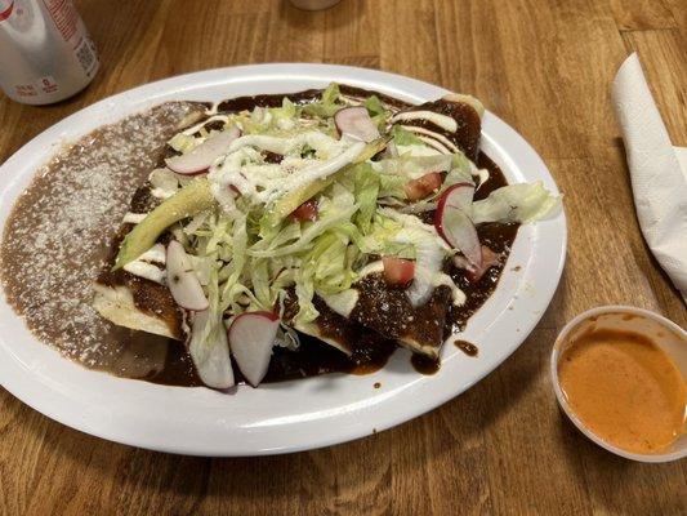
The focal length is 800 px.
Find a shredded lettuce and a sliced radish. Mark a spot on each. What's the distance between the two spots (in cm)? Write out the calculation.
Shredded lettuce: at (340, 227), depth ≈ 42.0 cm
Sliced radish: at (458, 222), depth ≈ 43.5 cm
Difference in the image plane ≈ 6.4 cm
Depth difference = 43.5 - 42.0 = 1.5 cm
Straight-line distance = √(difference in the image plane² + depth difference²) = √(6.4² + 1.5²) = 6.6 cm
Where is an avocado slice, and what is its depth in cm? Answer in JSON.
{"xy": [317, 186], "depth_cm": 42.4}
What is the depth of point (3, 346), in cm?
43.1
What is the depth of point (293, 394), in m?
0.40
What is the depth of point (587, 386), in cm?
39.2
